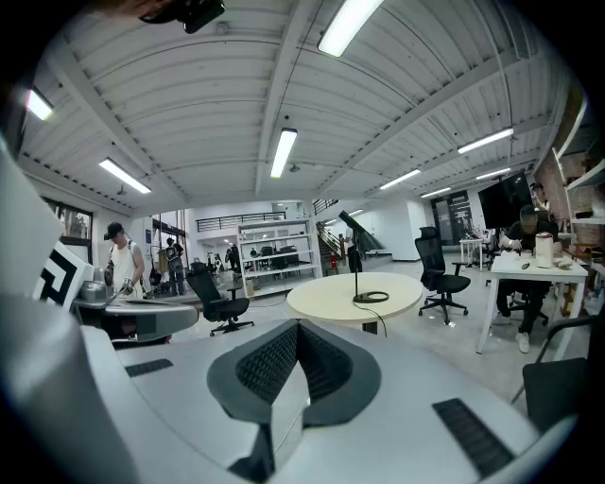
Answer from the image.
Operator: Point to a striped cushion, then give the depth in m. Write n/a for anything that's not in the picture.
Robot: n/a
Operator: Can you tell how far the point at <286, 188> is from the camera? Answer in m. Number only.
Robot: 4.05
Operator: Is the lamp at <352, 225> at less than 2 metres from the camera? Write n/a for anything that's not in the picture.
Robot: Yes.
